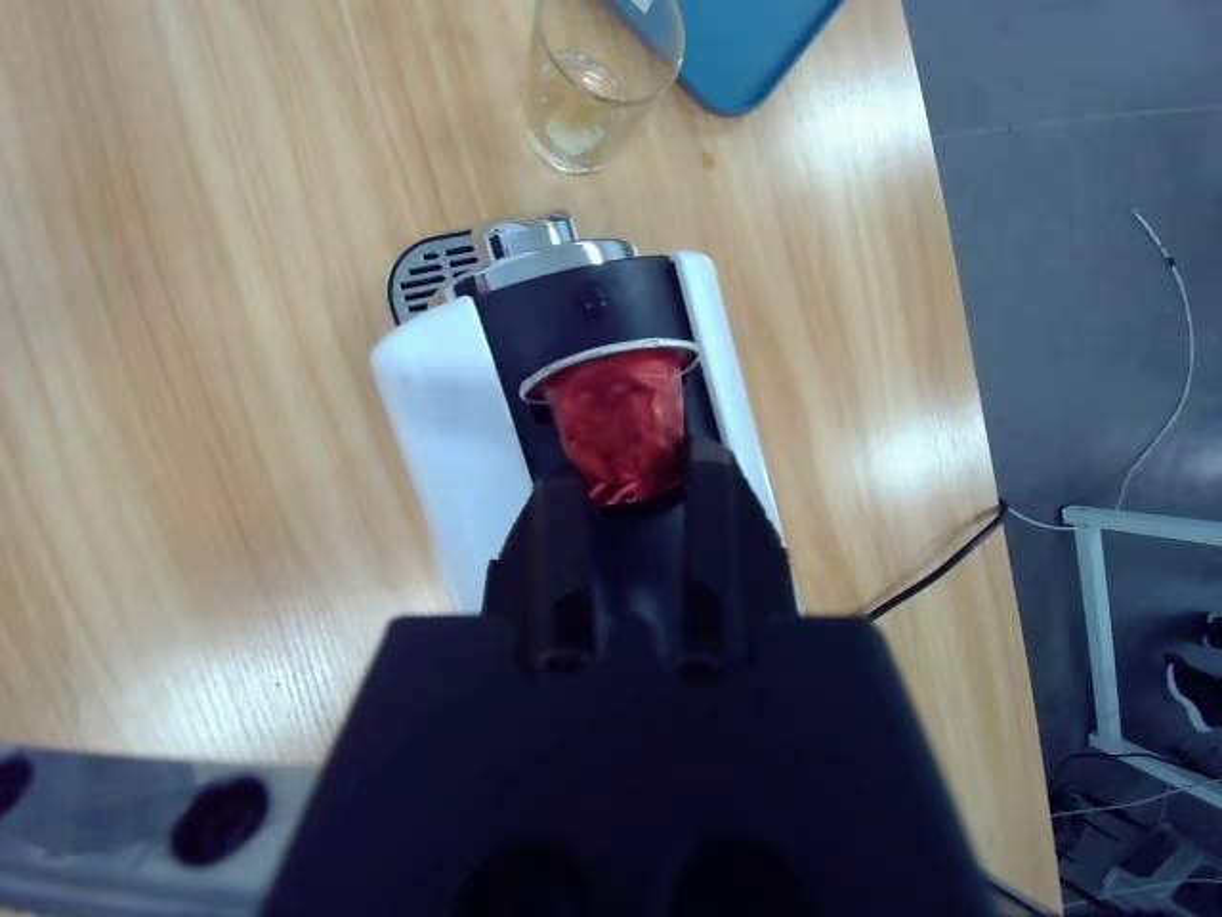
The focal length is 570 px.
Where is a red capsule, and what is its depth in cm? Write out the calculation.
Position in the image: (619, 423)
Edges: (614, 356), (647, 499)
Span in the image = √((647 - 614)² + (499 - 356)²) = 147 px
True span ≈ 2.9 cm
Distance = focal length × true span / span in the image = 570 × 2.9 / 147 = 11.2 cm
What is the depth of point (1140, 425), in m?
1.599
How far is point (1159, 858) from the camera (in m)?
1.655
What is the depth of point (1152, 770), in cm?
147.9
